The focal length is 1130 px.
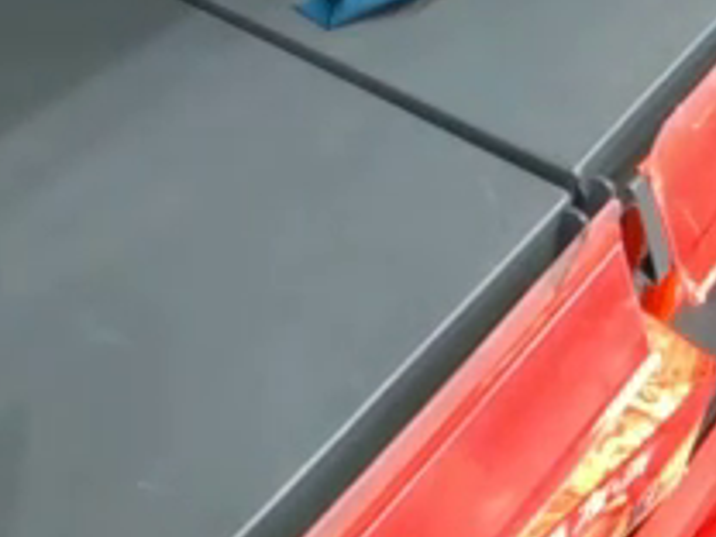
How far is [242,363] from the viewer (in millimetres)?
209

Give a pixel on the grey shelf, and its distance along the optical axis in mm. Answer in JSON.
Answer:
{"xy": [8, 270], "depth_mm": 220}

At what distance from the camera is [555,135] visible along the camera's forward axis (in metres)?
0.255

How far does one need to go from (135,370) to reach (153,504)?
2.9cm

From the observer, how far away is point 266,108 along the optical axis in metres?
0.256

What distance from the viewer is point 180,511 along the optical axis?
18.8 cm

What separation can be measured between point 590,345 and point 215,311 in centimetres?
8.8

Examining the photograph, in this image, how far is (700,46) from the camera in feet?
0.921

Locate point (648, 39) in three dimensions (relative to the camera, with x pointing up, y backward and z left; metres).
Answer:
(0.055, -0.279, -0.069)

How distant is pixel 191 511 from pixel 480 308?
0.072 meters

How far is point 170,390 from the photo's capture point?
0.670 ft

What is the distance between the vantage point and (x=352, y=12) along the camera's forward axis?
0.274 metres

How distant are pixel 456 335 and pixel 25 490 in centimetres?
8.6

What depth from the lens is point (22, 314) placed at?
0.213 meters

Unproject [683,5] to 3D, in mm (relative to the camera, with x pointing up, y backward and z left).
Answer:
(66, -290, -80)
